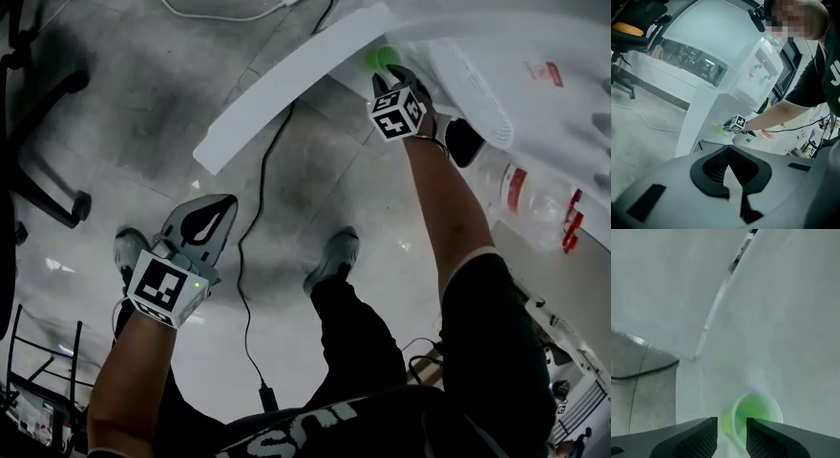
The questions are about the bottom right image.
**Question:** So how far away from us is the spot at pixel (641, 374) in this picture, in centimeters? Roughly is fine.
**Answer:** About 20 centimeters

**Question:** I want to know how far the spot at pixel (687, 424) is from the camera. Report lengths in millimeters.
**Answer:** About 70 millimeters

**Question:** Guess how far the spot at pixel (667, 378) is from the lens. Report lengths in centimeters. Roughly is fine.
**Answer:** About 22 centimeters

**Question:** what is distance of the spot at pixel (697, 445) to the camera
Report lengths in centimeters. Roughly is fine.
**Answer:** About 6 centimeters

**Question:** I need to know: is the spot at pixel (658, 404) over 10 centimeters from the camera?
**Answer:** Yes

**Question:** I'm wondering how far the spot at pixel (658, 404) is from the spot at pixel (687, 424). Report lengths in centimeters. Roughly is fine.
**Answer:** About 16 centimeters

